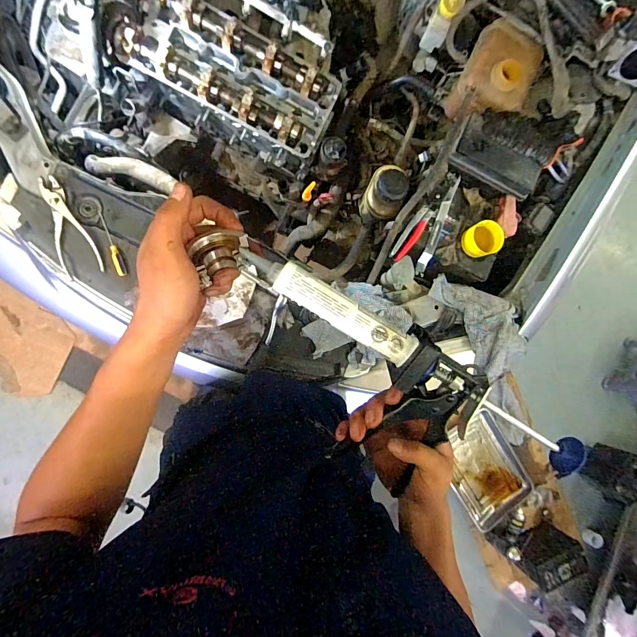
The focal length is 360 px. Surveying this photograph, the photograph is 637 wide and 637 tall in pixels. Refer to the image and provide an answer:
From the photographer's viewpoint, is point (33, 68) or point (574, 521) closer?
point (33, 68)

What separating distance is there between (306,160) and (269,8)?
307 mm

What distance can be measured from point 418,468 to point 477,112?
721mm

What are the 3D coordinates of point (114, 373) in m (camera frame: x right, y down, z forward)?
(-0.184, 0.050, 0.329)

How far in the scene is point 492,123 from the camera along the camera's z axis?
2.463 feet

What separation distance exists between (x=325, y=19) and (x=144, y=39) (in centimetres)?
40.0

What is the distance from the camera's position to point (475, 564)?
64.83 inches

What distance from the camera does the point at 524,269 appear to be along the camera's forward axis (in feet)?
2.68

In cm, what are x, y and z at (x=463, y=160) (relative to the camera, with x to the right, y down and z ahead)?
(30.8, -33.5, 77.3)

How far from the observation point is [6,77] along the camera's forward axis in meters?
0.67

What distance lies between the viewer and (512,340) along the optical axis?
768 millimetres

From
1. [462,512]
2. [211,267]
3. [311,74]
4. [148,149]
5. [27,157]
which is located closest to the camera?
[211,267]

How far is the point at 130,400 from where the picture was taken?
1.111ft

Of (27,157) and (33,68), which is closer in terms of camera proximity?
(27,157)

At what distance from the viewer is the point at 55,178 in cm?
68.7

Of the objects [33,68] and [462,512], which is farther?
[462,512]

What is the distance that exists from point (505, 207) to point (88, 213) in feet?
2.82

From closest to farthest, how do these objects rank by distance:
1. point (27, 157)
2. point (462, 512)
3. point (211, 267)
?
point (211, 267) → point (27, 157) → point (462, 512)

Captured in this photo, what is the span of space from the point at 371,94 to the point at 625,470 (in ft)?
5.76

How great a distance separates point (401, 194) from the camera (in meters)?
0.78

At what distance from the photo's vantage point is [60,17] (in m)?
0.79

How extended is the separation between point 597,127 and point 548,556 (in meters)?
1.58

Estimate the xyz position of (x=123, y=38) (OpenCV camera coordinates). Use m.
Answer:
(-0.386, -0.553, 0.720)
